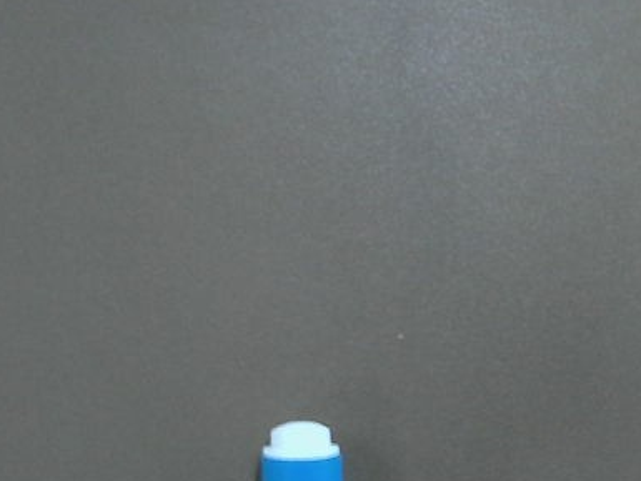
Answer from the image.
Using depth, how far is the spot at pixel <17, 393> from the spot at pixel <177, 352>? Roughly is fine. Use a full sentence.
The vector from the spot at pixel <17, 393> to the spot at pixel <177, 352> has a length of 4 cm.

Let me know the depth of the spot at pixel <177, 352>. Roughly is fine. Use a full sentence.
From the lens, the spot at pixel <177, 352> is about 16 cm away.

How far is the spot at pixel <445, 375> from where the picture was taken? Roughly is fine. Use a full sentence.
Relative to the camera, the spot at pixel <445, 375> sits at a depth of 16 cm.

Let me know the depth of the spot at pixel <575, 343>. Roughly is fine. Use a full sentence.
The spot at pixel <575, 343> lies at roughly 17 cm from the camera.

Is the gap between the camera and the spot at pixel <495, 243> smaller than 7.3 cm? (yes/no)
no

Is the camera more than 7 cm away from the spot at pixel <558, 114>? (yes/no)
yes

